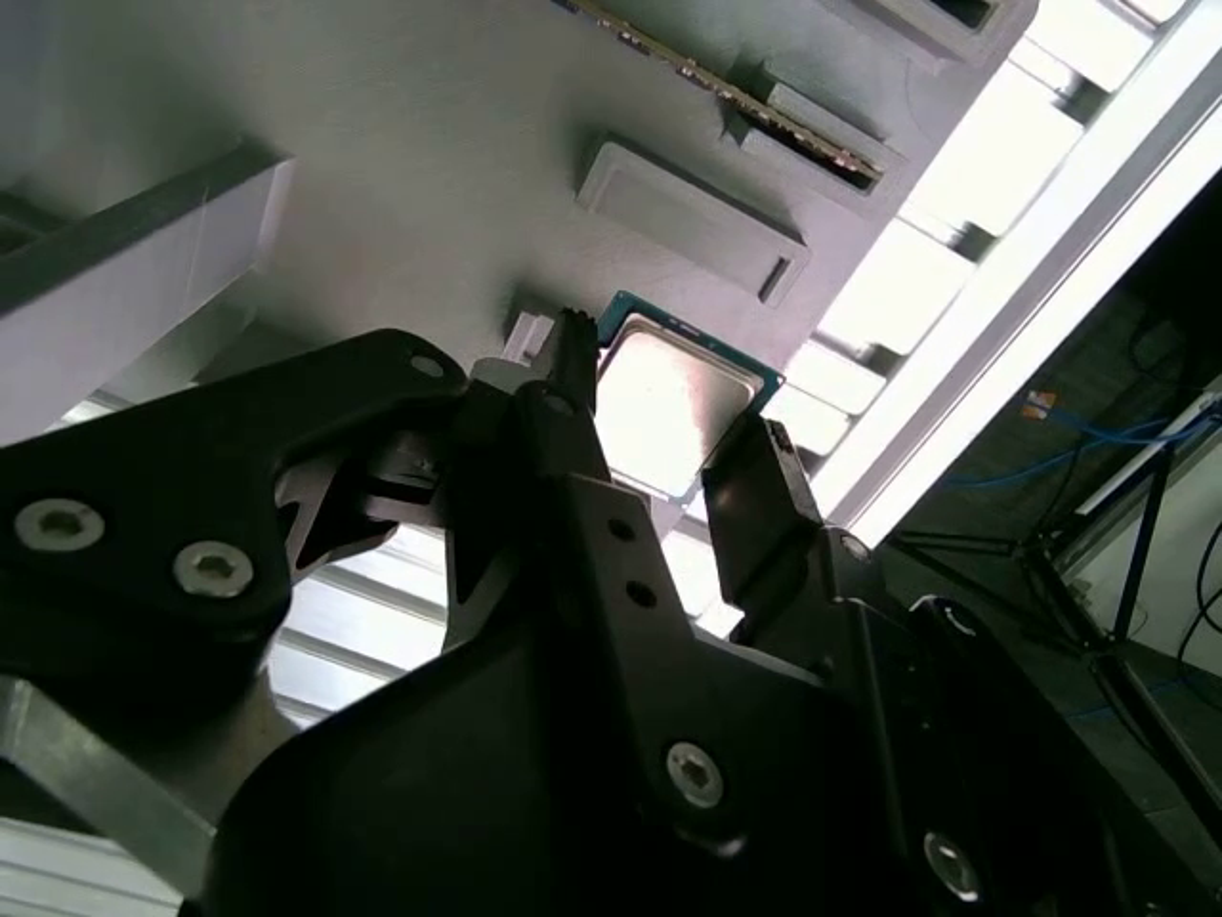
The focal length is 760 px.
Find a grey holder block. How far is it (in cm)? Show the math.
Pixel: (631, 190)
Edge pixels: (591, 169), (795, 278)
Size in the image = √((795 - 591)² + (278 - 169)²) = 231 px
Actual size ≈ 5.8 cm
Depth = focal length × actual size / size in the image = 760 × 5.8 / 231 = 19.1 cm
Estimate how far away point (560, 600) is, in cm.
8.1
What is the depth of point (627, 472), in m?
0.16
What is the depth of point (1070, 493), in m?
1.26
